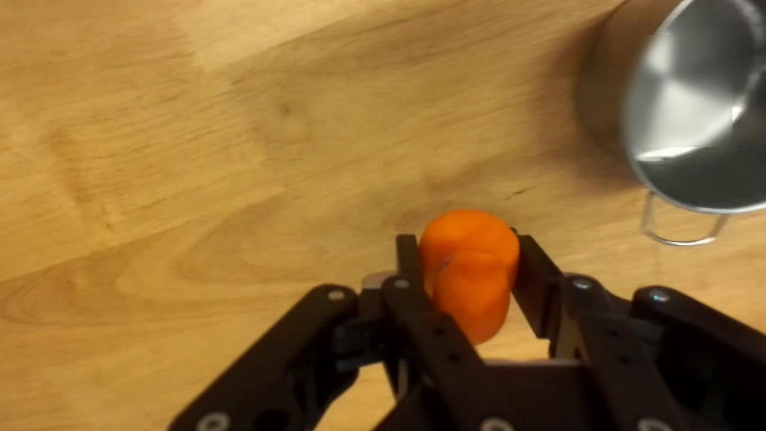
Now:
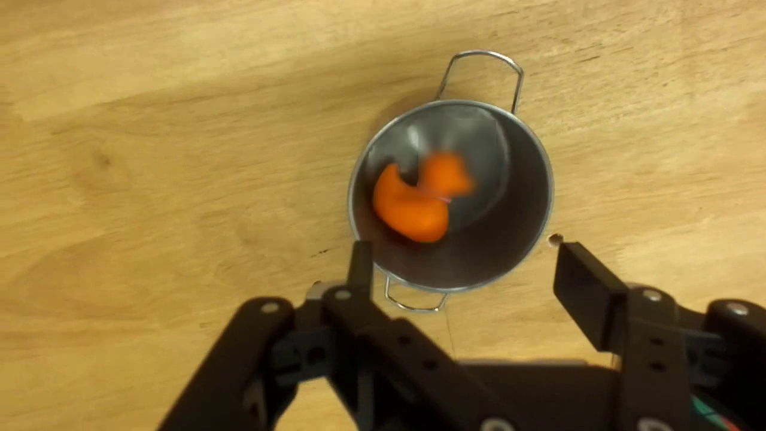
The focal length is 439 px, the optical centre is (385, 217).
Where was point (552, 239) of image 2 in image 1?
out of view
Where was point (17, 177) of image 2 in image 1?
[196, 135]
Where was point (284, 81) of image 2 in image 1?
out of view
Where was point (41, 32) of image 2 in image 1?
out of view
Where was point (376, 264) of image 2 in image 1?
[649, 187]
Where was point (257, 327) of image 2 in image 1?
on the gripper
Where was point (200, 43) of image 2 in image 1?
out of view
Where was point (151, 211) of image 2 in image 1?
[332, 160]
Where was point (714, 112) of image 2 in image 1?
out of view
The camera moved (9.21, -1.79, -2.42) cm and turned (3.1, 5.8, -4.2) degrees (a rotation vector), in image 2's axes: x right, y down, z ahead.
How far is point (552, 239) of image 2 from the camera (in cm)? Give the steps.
Match in image 1: out of view, so can't triangulate
Depth by eye ≈ 28.4 cm
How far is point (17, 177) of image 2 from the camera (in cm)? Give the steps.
Match in image 1: (196, 135)
Lens distortion: small
Without the rotation = (196, 135) rotated by (-3.1, -5.8, 4.2) degrees = (149, 140)
Shift in x = 149 − 17 = 132 px
Pixels from centre = 149 − 385 = -236 px
Depth = (focal length × move right − pixels from centre × move ahead) / shift = (439 × 9.21 − (-236) × (-2.42)) / 132 = (4043.19 − 571.12) / 132 = 3472.07 / 132 = 26.3 cm
